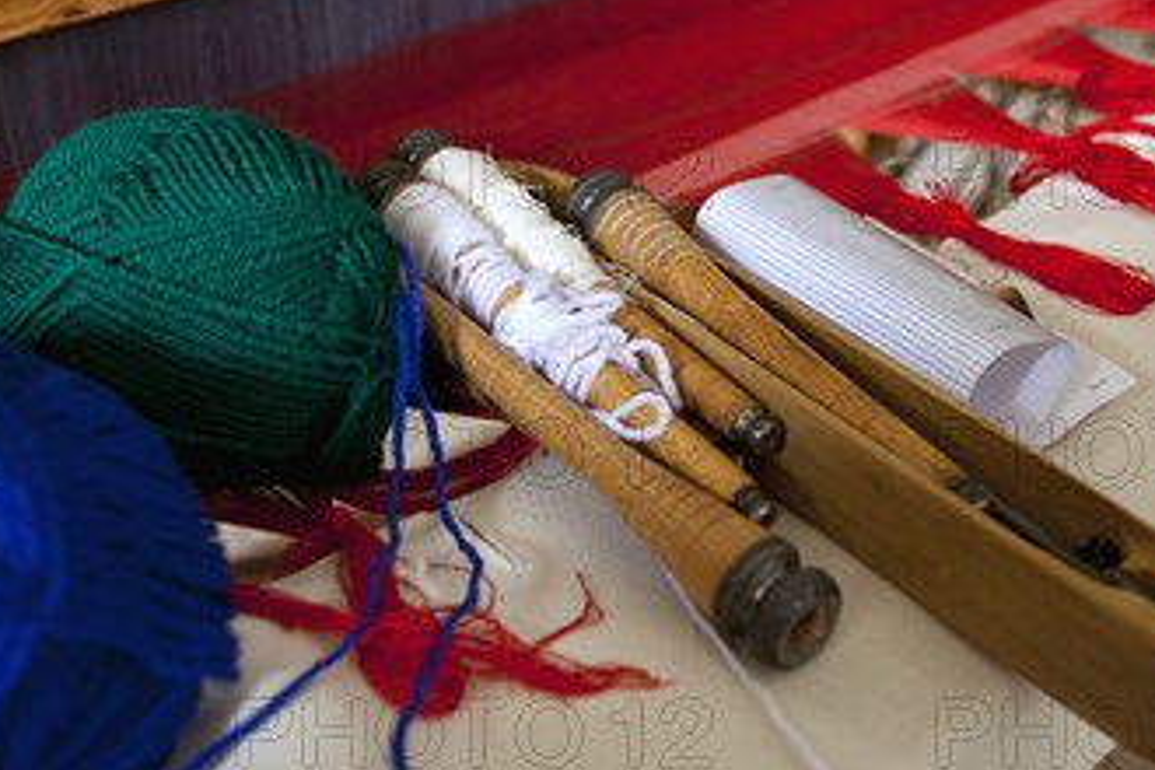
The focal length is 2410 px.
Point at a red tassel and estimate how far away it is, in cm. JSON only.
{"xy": [421, 624], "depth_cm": 46.6}
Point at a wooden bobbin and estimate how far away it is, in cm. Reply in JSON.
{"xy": [656, 505], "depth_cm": 46.0}
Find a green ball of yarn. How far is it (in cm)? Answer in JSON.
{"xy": [204, 288], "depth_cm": 47.7}
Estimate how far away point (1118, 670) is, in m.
0.43
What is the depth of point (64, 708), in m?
0.40
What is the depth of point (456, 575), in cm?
48.6
